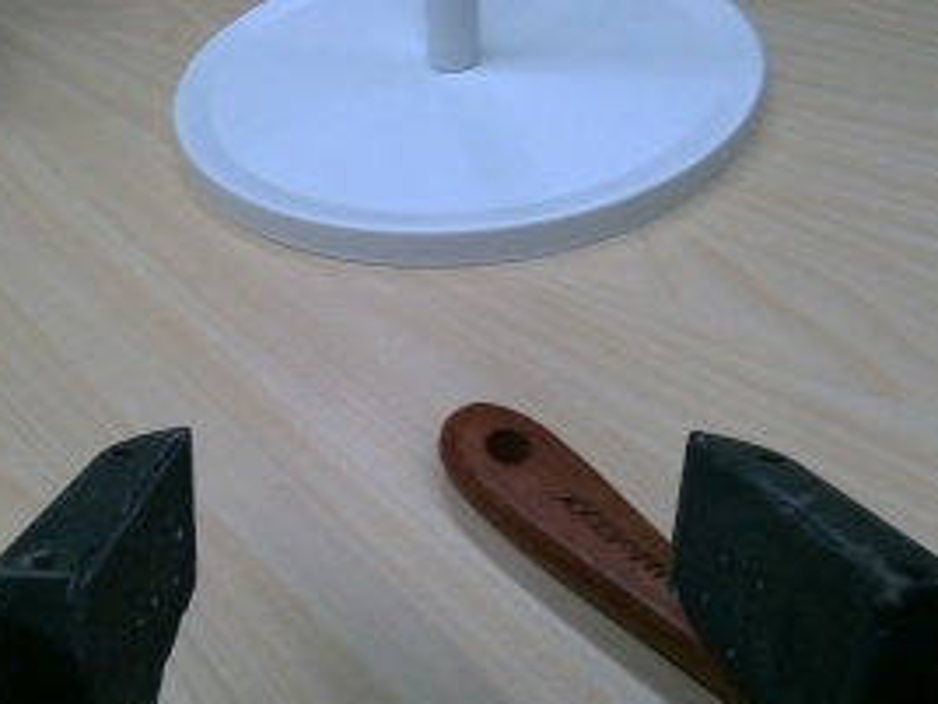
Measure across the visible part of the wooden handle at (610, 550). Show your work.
Physical span ≈ 1.9 cm
Edges: (575, 591), (640, 517)
Span in pixels = sqrt((640 - 575)^2 + (591 - 517)^2) = 98 px
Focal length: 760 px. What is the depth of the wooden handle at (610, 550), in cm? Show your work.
Depth = focal length * physical span / span in pixels = 760 * 1.9 / 98 = 14.7 cm
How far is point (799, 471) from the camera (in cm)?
8.3
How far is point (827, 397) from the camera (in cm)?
17.8
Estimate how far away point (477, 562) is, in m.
0.161
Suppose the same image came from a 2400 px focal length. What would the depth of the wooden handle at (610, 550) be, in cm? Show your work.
Depth = focal length * physical span / span in pixels = 2400 * 1.9 / 98 = 46.5 cm
